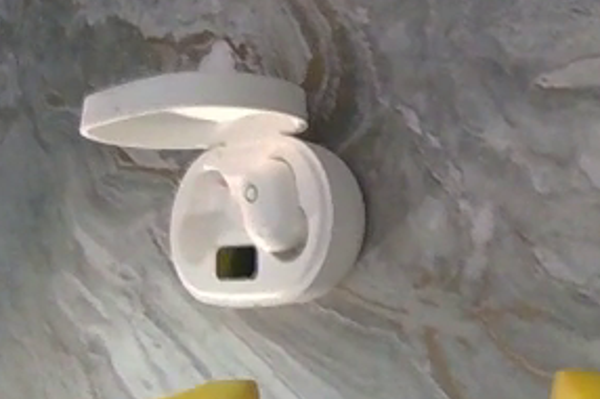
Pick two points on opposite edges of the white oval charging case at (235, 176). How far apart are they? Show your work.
Actual span ≈ 6.1 cm
Edges: (167, 74), (316, 298)
Span in the image = √((316 − 167)² + (298 − 74)²) = 269 px
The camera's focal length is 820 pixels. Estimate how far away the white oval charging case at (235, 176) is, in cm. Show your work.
Depth = focal length × actual span ÷ span in the image = 820 × 6.1 ÷ 269 = 18.6 cm
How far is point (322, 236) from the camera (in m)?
0.184
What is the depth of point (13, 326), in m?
0.297
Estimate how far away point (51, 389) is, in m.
0.275
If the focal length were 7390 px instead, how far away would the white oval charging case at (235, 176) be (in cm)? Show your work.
Depth = focal length × actual span ÷ span in the image = 7390 × 6.1 ÷ 269 = 167.6 cm
